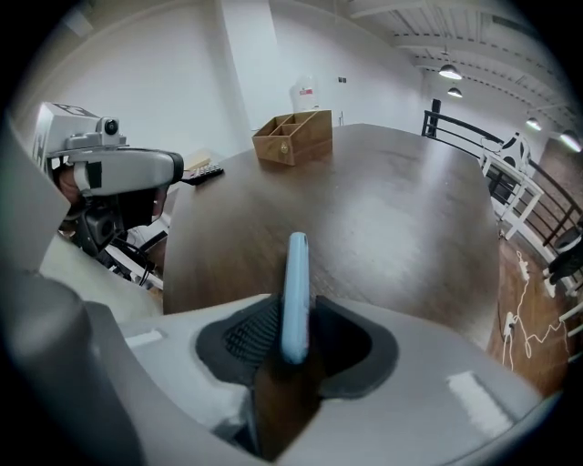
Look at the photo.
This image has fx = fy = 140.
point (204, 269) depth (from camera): 14.8 cm
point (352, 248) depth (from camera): 13.7 cm
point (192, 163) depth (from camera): 69.7 cm
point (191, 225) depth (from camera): 22.0 cm
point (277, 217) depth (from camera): 19.1 cm
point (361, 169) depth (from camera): 25.7 cm
